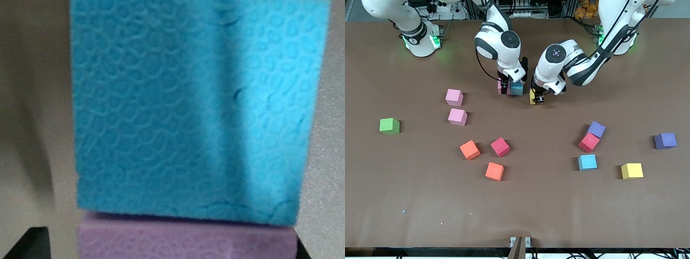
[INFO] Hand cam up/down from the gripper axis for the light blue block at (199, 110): up
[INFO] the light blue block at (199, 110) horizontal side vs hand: right
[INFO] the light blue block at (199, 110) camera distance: 94 millimeters
